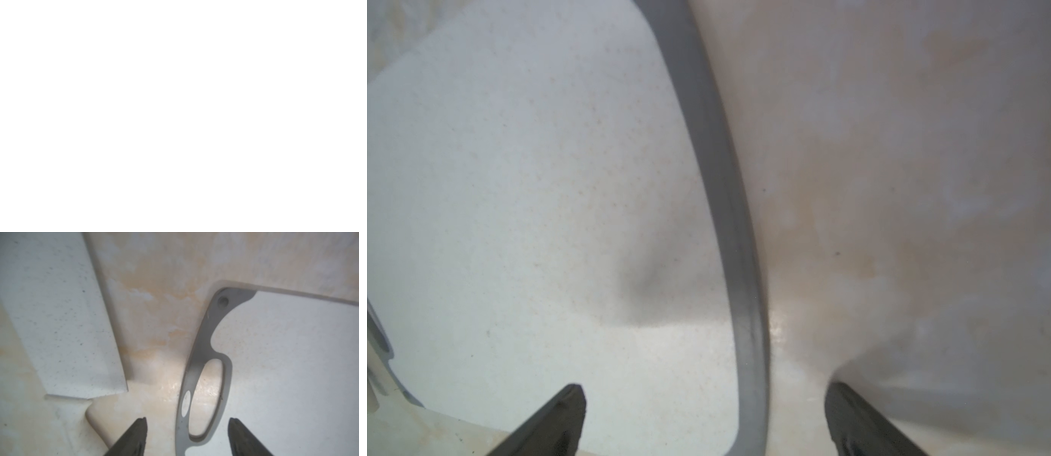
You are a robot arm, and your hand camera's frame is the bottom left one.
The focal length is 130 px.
1. Before grasping the blade at pixel (58, 319), should you move the gripper right?
No.
2. How far away does the blade at pixel (58, 319) sit from the point where this was shot, in mm?
The range from the camera to the blade at pixel (58, 319) is 90 mm.
